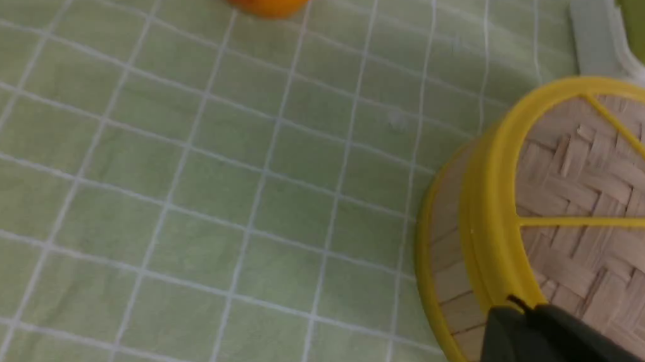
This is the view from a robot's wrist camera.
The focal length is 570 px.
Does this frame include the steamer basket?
yep

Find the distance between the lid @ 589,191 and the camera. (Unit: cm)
roughly 30.9 cm

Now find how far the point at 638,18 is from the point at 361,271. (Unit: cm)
roughly 26.9 cm

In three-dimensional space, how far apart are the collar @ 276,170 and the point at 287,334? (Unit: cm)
not in view

